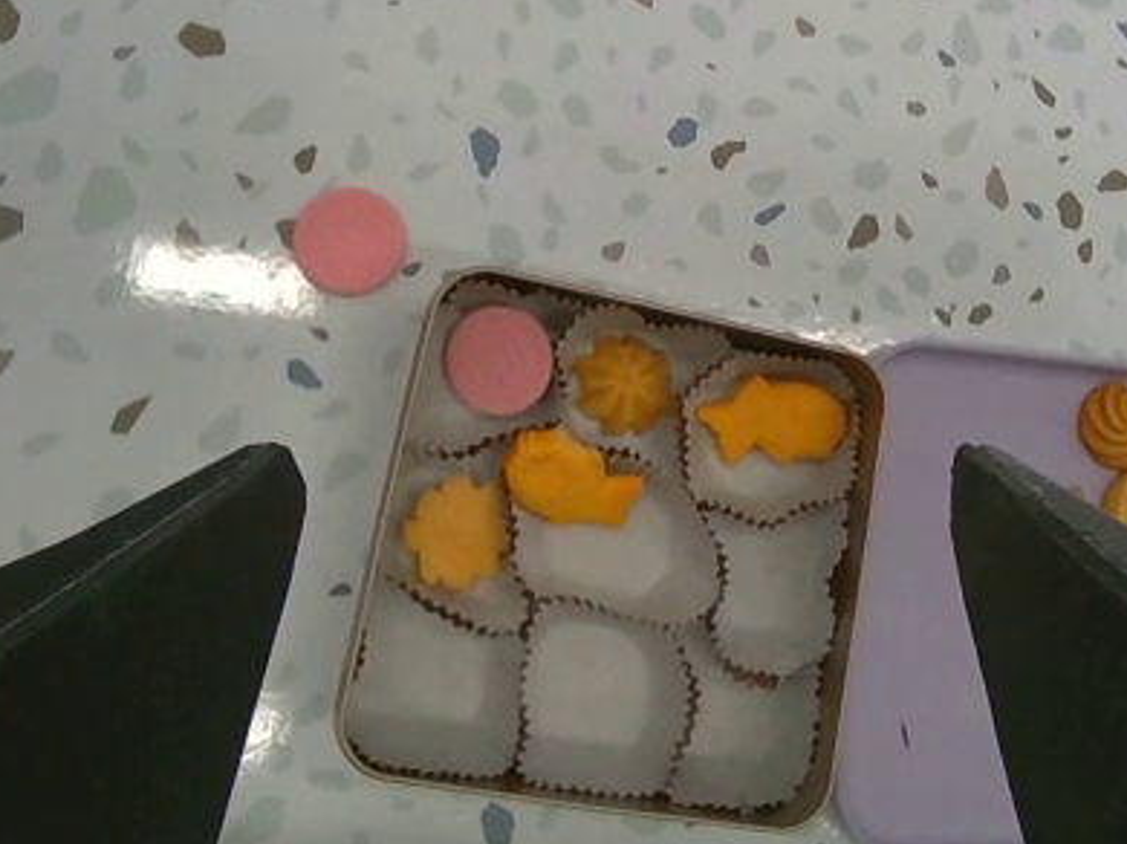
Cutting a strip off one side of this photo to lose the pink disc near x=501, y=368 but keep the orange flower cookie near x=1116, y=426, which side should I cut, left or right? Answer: left
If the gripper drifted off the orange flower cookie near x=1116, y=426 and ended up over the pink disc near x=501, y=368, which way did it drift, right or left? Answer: left
